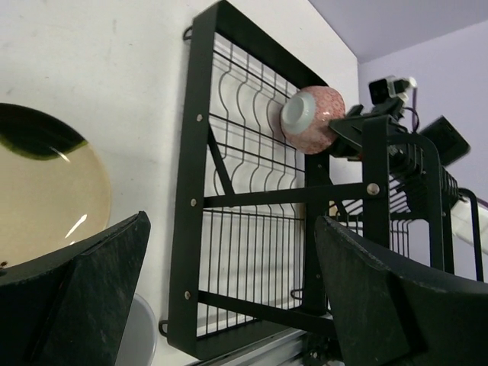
<question>How far off is the rack near (x=246, y=284) from whoever took this picture in centimeters? Tell me briefly.</question>
<answer>About 45.3cm.</answer>
<question>Is the cream plate near (x=55, y=184) positioned to the left or right of the gripper in this frame? Tell me briefly.</question>
<answer>From what I can see, left.</answer>
<question>How far forward must the end effector still travel before its fingertips draw level with the cream plate near (x=55, y=184) in centimeters? Tell me briefly.</question>
<answer>The cream plate near (x=55, y=184): 8.6cm.</answer>
<question>Identify whether the small pink-patterned bowl near (x=307, y=113) is left or right of the gripper in the image. Answer in a sentence.</question>
<answer>I'd say right.</answer>
<question>Is the rack near (x=246, y=284) sitting left or right of the fingertips? Tell me briefly.</question>
<answer>Right, as far as I can tell.</answer>
